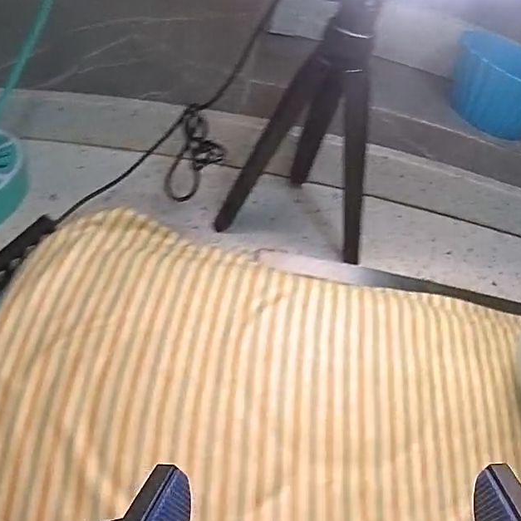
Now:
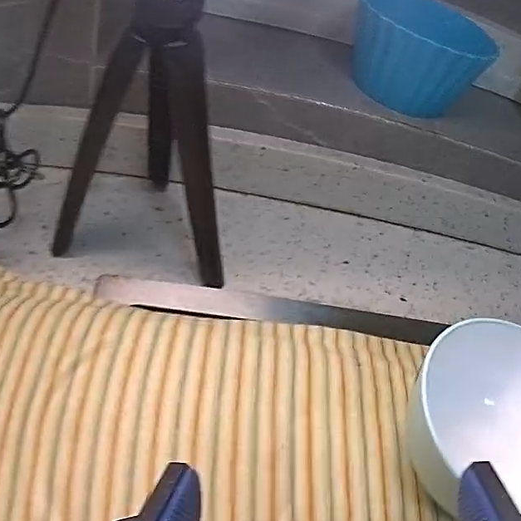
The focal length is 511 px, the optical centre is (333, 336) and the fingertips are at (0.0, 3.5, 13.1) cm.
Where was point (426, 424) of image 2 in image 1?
out of view
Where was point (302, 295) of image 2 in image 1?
[418, 275]
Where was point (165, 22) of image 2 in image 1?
[348, 53]
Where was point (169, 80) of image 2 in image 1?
[342, 98]
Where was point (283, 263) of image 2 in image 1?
[401, 250]
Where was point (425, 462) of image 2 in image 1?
out of view
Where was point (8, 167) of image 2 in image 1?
[199, 152]
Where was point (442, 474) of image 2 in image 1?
out of view
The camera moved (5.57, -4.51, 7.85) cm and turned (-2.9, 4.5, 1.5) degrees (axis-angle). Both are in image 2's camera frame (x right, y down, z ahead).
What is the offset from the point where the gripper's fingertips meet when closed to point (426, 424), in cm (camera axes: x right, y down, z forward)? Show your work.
Match in image 1: out of view, so can't triangulate
Depth ≈ 19.9 cm
Right of the camera = (x − centre x) × depth / focal length = (426 − 333) × 19.9 / 511 = 3.6 cm
Down from the camera = (y − centre y) × depth / focal length = (424 − 336) × 19.9 / 511 = 3.4 cm
Offset = (right, down, depth) − fingertips = (3.6, 3.4, 19.9) − (0.0, 3.5, 13.1) = (3.6, -0.1, 6.8) cm
Between the fingers? no
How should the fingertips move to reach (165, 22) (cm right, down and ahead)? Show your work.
Match in image 1: (348, 53)
Lens distortion: too large to triangulate
Depth ≈ 18.0 cm
Right of the camera ≈ -7.2 cm
Down from the camera ≈ -13.5 cm
Offset = (right, down, depth) − fingertips = (-7.2, -13.5, 18.0) − (0.0, 3.5, 13.1) = (-7.2, -17.0, 4.9) cm
Between the fingers? no
